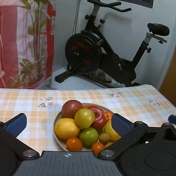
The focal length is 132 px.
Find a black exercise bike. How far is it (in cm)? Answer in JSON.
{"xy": [99, 55], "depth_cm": 129.5}
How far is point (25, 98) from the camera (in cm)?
44.4
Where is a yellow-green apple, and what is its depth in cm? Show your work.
Location: (84, 117)
Edge pixels: (77, 126), (90, 109)
Apparent size = sqrt((90 - 77)**2 + (126 - 109)**2) = 21 px
Physical size ~ 4.7 cm
Distance = focal length * physical size / apparent size = 132 * 4.7 / 21 = 29.5 cm
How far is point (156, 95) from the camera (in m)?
0.520
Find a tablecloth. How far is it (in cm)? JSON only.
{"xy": [4, 103], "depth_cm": 40.8}
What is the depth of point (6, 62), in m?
0.668
